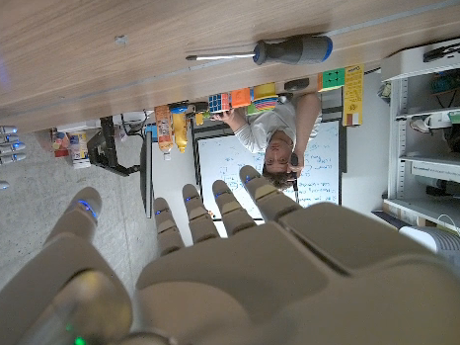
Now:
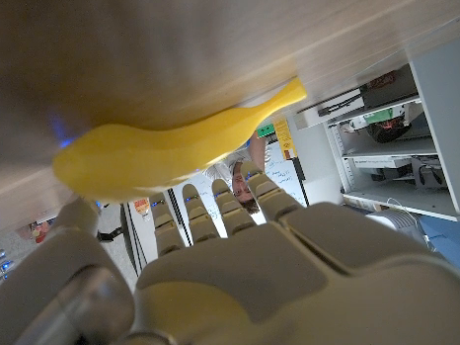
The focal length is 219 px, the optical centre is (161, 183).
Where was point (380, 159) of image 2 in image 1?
[448, 170]
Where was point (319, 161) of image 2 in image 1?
[369, 157]
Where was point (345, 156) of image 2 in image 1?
[403, 158]
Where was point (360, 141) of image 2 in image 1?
[430, 145]
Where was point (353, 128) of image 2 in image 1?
[428, 126]
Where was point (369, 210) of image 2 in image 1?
[409, 223]
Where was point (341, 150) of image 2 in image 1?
[400, 150]
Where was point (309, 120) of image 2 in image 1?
[406, 64]
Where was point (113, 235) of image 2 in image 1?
[129, 171]
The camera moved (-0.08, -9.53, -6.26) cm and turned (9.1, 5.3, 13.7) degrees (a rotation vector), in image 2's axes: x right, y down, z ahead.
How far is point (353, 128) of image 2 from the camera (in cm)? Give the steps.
In image 1: (428, 126)
Lens distortion: small, but non-square pixels can throw off triangulation
Depth by eye: about 178.1 cm
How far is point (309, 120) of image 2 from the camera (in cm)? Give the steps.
In image 1: (406, 64)
Lens distortion: small, but non-square pixels can throw off triangulation
Depth by eye: about 59.0 cm
